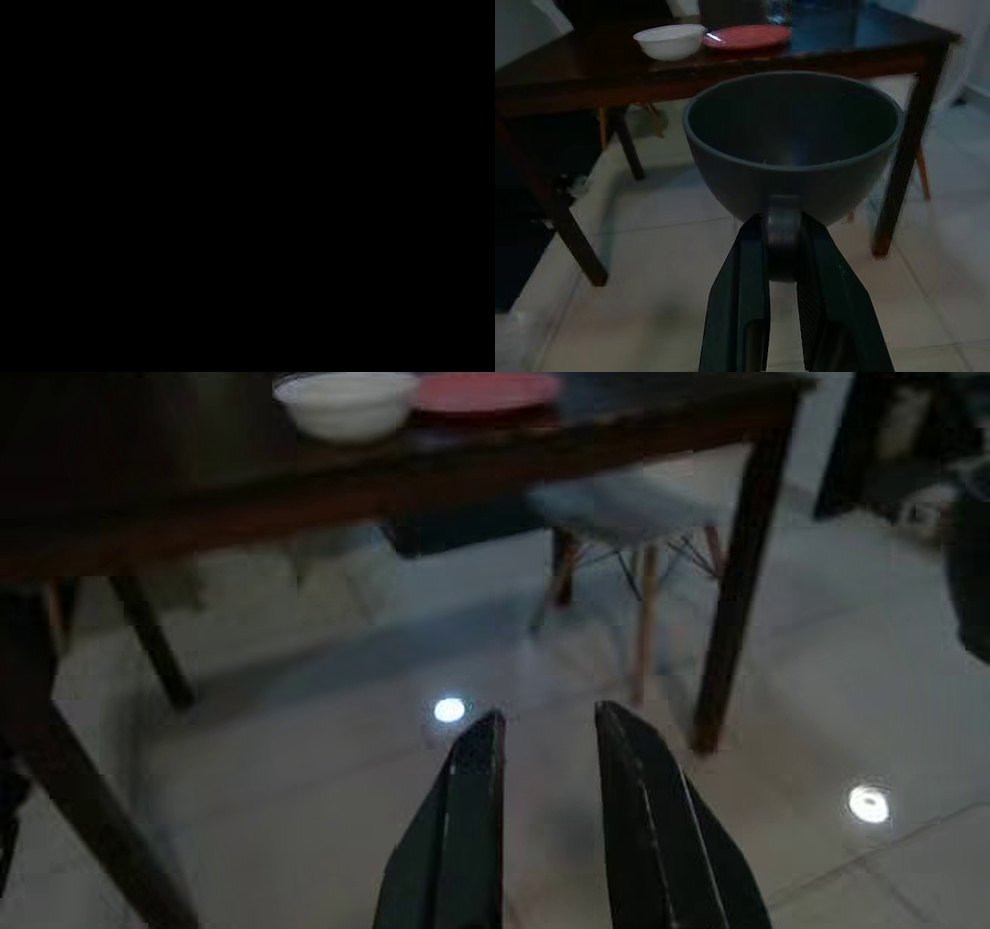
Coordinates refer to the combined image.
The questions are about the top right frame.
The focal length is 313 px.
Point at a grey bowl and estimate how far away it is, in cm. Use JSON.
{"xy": [792, 143], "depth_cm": 17.2}
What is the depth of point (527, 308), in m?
0.955
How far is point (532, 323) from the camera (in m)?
0.898
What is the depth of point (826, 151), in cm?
16.4
